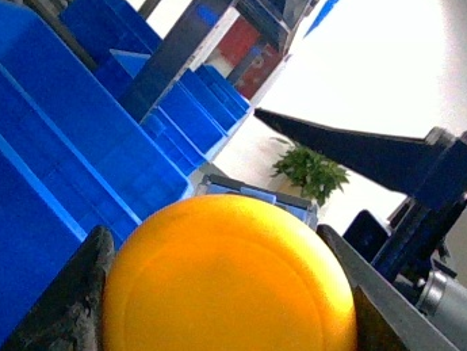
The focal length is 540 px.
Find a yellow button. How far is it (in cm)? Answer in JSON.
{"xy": [232, 328], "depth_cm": 7.8}
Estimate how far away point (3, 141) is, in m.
0.50
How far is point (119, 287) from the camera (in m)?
0.08
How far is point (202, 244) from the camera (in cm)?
8.1
